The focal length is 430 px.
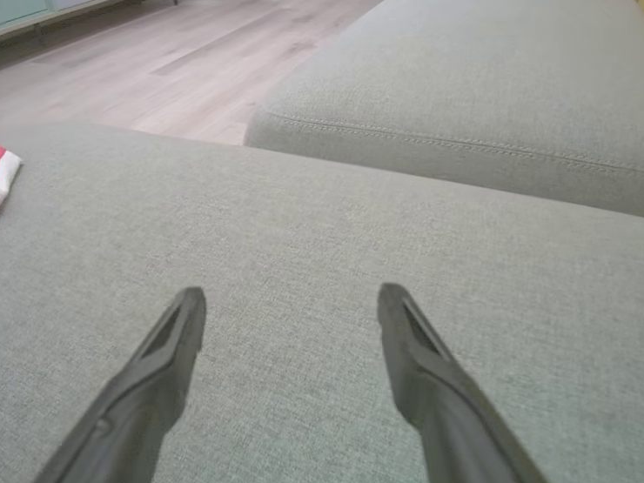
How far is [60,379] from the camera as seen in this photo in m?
0.19

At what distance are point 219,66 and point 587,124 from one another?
5.340ft

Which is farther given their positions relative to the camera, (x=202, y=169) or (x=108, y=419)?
(x=202, y=169)

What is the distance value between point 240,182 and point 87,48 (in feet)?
7.50

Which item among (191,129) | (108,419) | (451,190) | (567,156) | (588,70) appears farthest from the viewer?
(191,129)

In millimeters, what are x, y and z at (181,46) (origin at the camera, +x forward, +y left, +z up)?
(2055, 678, 939)

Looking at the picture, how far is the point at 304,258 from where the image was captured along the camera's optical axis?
0.26 meters

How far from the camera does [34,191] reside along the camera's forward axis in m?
0.33

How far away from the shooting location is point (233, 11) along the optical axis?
8.525 feet

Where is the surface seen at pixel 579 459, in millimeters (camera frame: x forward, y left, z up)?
(161, -96, -82)

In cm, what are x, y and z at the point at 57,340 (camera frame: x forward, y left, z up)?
(20.9, 13.7, -5.2)

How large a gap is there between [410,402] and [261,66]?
6.177ft

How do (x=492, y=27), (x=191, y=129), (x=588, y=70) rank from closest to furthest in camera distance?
(x=588, y=70) < (x=492, y=27) < (x=191, y=129)

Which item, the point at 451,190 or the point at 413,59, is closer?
the point at 451,190

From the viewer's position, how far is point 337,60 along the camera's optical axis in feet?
2.06

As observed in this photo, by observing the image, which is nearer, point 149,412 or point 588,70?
point 149,412

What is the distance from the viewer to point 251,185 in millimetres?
336

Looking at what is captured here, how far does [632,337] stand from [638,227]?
4.81 inches

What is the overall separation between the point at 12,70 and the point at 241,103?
4.090 ft

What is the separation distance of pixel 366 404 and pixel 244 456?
55 mm

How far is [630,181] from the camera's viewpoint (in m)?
0.44

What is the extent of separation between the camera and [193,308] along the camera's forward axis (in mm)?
96

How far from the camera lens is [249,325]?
0.21 metres
